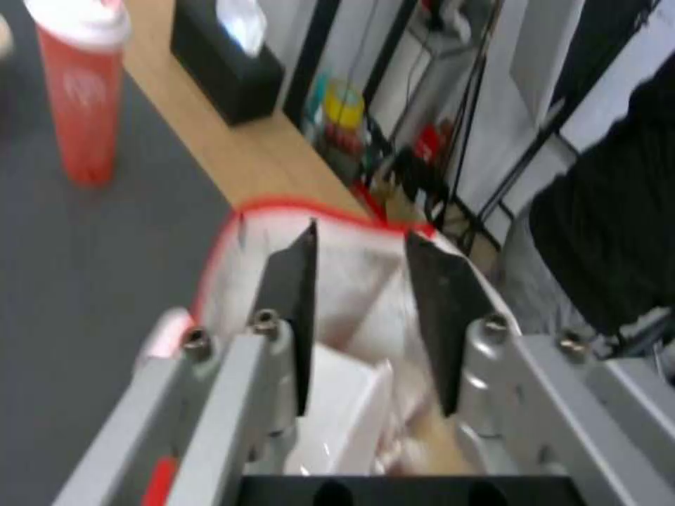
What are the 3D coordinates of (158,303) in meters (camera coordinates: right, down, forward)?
(-0.237, 0.051, 0.450)

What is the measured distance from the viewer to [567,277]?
2.385 feet

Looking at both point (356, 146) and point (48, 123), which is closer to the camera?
point (48, 123)

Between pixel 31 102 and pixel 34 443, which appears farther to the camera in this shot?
pixel 31 102

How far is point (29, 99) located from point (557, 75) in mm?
1420

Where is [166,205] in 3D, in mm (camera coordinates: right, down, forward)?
(-263, -54, 527)

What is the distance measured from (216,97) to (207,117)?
38 millimetres

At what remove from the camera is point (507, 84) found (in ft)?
7.863

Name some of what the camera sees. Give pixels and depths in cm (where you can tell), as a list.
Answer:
- white-and-red takeout bag (281, 206)
- red drink cup (79, 105): 40.0 cm

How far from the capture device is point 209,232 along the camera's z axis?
539 millimetres

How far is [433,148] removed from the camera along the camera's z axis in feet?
8.336

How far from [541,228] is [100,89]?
0.852m

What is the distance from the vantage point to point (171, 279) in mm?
475

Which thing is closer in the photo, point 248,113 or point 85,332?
point 85,332

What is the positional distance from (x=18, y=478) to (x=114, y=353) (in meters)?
0.113

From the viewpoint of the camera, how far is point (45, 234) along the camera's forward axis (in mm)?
426

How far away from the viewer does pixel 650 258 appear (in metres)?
0.617

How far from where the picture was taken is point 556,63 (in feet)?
3.782
